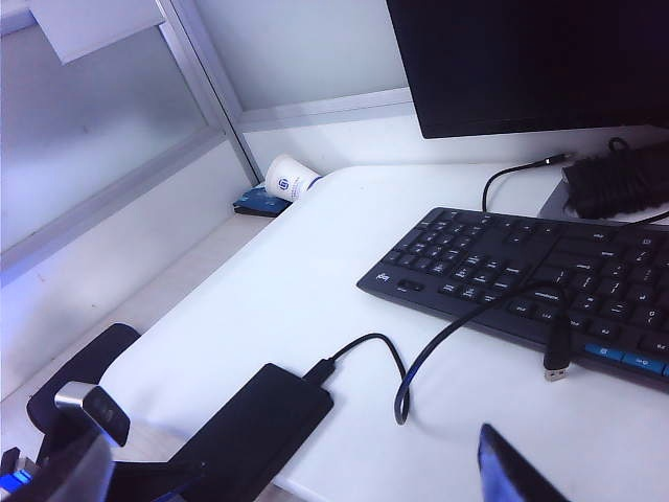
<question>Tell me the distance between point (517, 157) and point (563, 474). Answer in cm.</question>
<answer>Around 40 cm.</answer>
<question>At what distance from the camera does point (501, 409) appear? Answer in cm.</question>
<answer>32 cm, roughly.</answer>
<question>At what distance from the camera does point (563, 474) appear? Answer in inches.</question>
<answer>Maybe 11 in.</answer>
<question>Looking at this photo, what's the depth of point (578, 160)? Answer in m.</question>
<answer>About 0.53 m.</answer>
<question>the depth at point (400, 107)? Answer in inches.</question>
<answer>It's about 25 in away.</answer>
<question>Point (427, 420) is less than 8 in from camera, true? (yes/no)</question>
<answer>no</answer>
